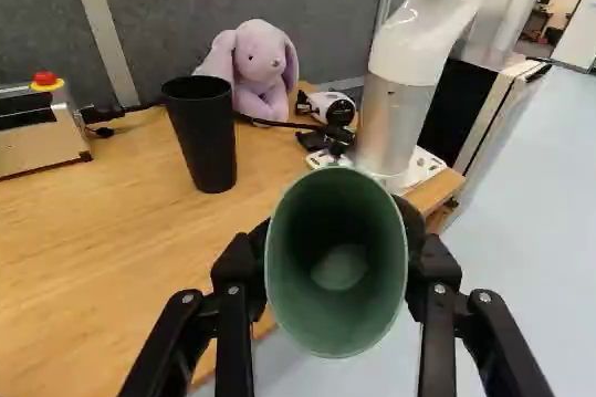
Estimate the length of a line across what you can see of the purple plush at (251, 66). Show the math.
Actual size ≈ 20.9 cm
Endpoints: (213, 42), (292, 92)
Size in pixels = √((292 − 213)² + (92 − 42)²) = 93 px
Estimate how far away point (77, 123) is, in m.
0.44
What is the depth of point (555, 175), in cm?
201.0
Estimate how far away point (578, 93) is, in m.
3.96
